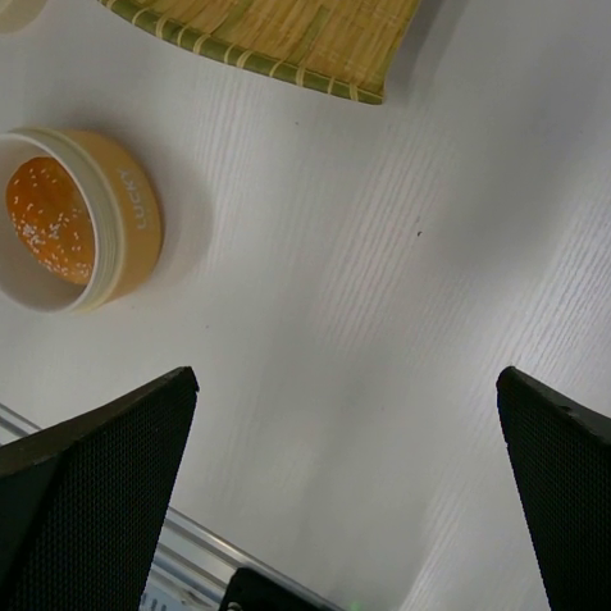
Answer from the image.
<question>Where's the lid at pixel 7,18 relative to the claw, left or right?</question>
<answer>left</answer>
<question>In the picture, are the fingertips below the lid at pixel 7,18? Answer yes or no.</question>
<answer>yes</answer>
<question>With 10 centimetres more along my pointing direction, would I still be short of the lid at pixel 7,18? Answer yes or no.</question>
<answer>yes</answer>
